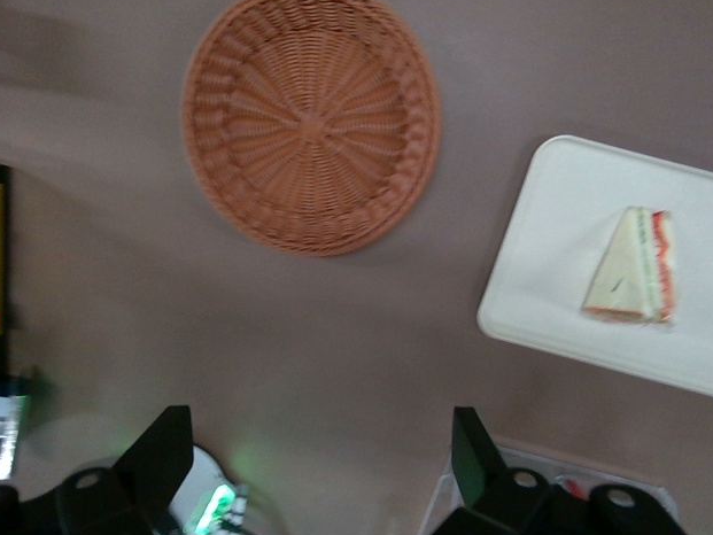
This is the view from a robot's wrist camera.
Q1. Which would the camera see as farther away: the basket at (311, 118) or the point at (404, 338)?
A1. the point at (404, 338)

Q2. Range to the sandwich at (632, 269)? Report lengths in inches.
A2. 21.4 in

Q3. Need depth of the tray at (563, 266) from the camera. Report lengths in inches.
A3. 22.1 in

Q4. In this picture, how far from the camera is the point at (389, 45)? Report lengths in inches.
A4. 18.8 in

Q5. How far is the point at (307, 245) from me, looking through this camera? Report lengths in inches.
A5. 21.3 in

